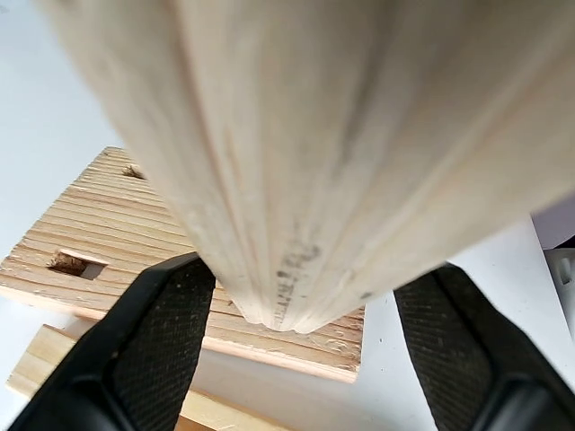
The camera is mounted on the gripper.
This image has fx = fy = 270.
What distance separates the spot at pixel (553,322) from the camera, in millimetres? 196
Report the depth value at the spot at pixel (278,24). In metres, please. 0.035
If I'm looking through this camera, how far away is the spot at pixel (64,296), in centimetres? 13.7
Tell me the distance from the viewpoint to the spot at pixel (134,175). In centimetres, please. 18.9
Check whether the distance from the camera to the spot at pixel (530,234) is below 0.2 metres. no
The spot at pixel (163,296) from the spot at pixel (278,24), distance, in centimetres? 5.7
